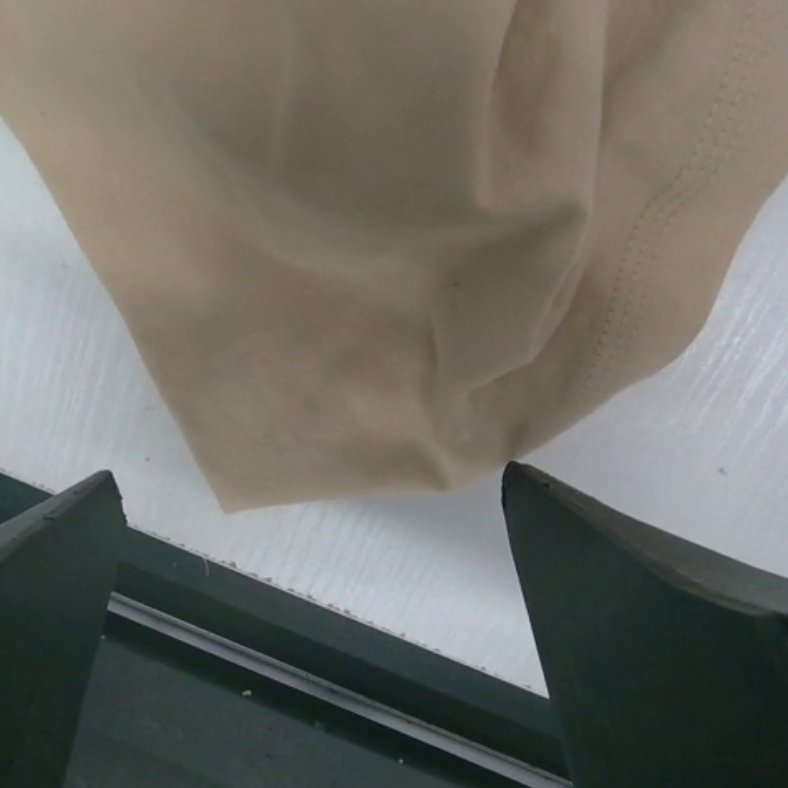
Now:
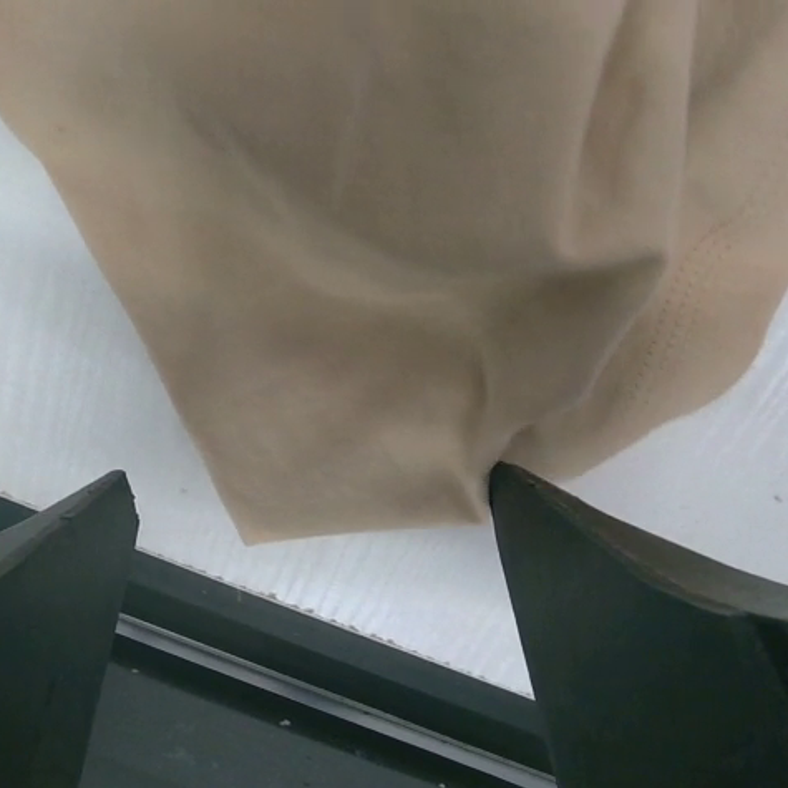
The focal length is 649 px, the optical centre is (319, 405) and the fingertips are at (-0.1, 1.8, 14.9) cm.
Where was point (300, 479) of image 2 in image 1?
[272, 446]
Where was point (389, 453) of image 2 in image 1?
[355, 419]
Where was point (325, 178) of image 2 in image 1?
[266, 140]
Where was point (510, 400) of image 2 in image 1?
[459, 360]
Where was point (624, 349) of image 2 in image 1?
[577, 314]
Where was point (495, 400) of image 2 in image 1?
[444, 360]
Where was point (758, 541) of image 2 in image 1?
[706, 515]
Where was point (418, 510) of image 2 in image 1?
[387, 476]
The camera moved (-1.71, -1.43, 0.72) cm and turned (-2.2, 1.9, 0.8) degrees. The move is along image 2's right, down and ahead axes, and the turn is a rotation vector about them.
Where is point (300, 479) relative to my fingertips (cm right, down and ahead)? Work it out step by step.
In image 1: (272, 446)
Lens distortion: small
Corrected for the turn = (272, 446) rotated by (2.2, -1.9, -0.8) degrees = (251, 422)
Parallax in y = 422 - 479 = -57 px
Pixels from centre = 422 - 405 = 17 px
Depth = (focal length * move down - pixels from centre * move ahead) / parallax = (649 * (-1.43) - 17 * 0.72) / (-57) = (-928.07 - 12.24) / (-57) = -940.31 / (-57) = 16.5 cm
Right of the camera = (x - centre x) * depth / focal length = (300 - 319) * 16.5 / 649 = -0.5 cm
Down from the camera = (y - centre y) * depth / focal length = (479 - 405) * 16.5 / 649 = 1.9 cm
Offset = (right, down, depth) - fingertips = (-0.5, 1.9, 16.5) - (-0.1, 1.8, 14.9) = (-0.4, 0.1, 1.6) cm
Would the fingertips close on that exact spot? maybe
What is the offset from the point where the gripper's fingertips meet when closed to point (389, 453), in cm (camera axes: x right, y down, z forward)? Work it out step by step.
In image 1: (355, 419)
Lens distortion: small
Corrected for the turn = (355, 419) rotated by (2.2, -1.9, -0.8) degrees = (333, 394)
Parallax in y = 394 - 453 = -59 px
Pixels from centre = 394 - 405 = -11 px
Depth = (focal length * move down - pixels from centre * move ahead) / parallax = (649 * (-1.43) - (-11) * 0.72) / (-59) = (-928.07 - (-7.92)) / (-59) = -920.15 / (-59) = 15.6 cm
Right of the camera = (x - centre x) * depth / focal length = (389 - 319) * 15.6 / 649 = 1.7 cm
Down from the camera = (y - centre y) * depth / focal length = (453 - 405) * 15.6 / 649 = 1.2 cm
Offset = (right, down, depth) - fingertips = (1.7, 1.2, 15.6) - (-0.1, 1.8, 14.9) = (1.8, -0.6, 0.7) cm
Would the fingertips close on that exact spot? maybe
